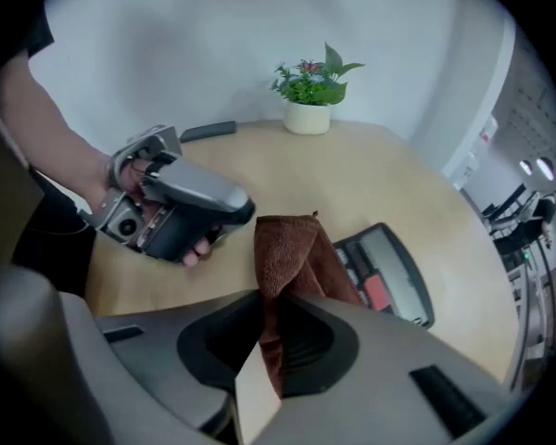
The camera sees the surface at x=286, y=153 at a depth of 27.1 cm.
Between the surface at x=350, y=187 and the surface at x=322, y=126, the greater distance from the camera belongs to the surface at x=322, y=126.
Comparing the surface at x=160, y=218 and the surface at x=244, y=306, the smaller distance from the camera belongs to the surface at x=244, y=306.
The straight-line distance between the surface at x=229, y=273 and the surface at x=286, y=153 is 24.8 cm.
